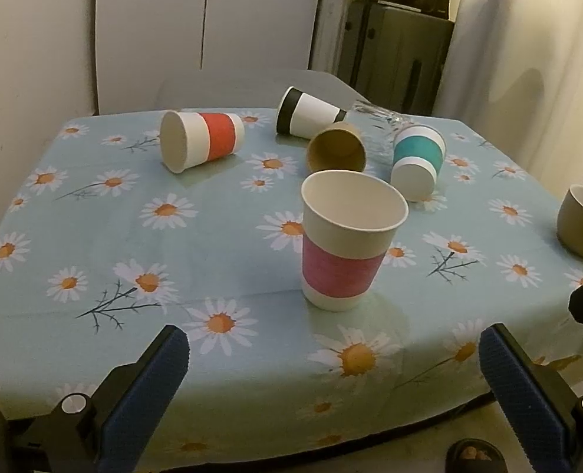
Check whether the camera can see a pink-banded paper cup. yes
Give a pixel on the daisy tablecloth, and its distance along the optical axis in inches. (98, 245), 12.3 in
